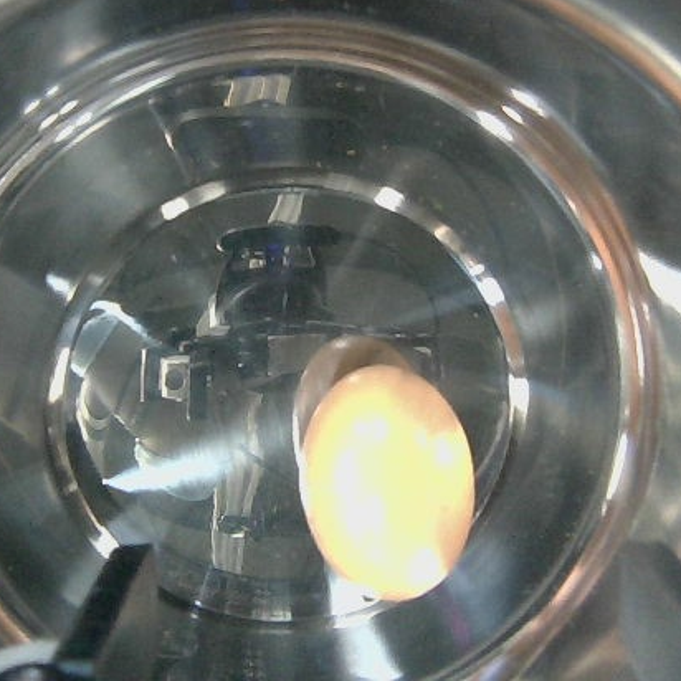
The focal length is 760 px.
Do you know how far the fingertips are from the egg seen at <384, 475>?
1.8 cm.
